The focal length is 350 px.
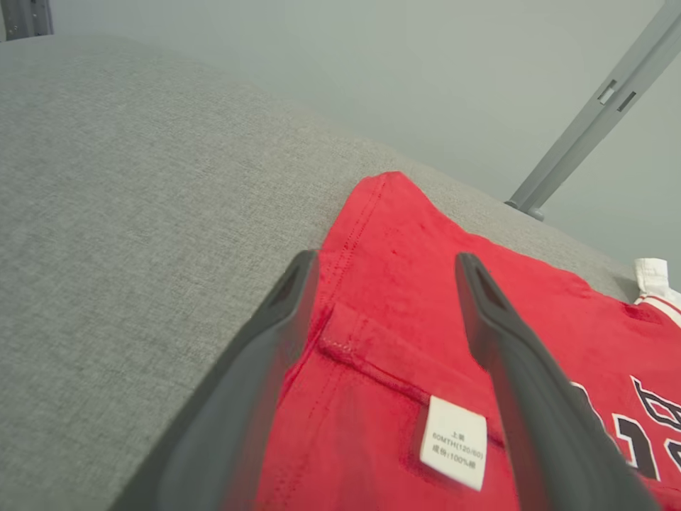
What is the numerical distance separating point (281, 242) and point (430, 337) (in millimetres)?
100

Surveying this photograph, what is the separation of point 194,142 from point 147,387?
0.167 meters

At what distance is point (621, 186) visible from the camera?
601 millimetres

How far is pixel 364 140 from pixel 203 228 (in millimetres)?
200

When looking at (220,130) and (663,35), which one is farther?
(663,35)

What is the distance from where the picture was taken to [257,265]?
7.40 inches

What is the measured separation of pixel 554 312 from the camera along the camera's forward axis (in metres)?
0.236

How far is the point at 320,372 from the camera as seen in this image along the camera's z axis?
0.154m

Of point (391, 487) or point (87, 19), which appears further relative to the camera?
point (87, 19)

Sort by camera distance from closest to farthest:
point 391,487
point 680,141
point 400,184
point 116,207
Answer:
point 391,487
point 116,207
point 400,184
point 680,141

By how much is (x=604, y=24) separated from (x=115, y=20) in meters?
0.829

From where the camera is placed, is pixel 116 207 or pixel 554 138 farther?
pixel 554 138

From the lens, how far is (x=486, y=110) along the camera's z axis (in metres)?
0.574

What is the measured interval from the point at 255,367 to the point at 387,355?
0.339 ft

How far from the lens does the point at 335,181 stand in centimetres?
26.3

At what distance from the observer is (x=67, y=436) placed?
12.2cm

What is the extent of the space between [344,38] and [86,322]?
58.0 centimetres

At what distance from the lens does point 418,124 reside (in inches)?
24.43

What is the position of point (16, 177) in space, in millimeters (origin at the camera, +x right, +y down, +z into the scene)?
(-163, -40, 182)

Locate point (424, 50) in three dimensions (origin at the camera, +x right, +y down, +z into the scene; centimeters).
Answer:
(13.7, -33.6, 54.2)

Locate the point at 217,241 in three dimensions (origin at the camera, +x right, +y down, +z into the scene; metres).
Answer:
(-0.065, -0.007, 0.191)

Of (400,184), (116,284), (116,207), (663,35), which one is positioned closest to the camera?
(116,284)

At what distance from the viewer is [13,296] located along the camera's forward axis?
0.476 feet
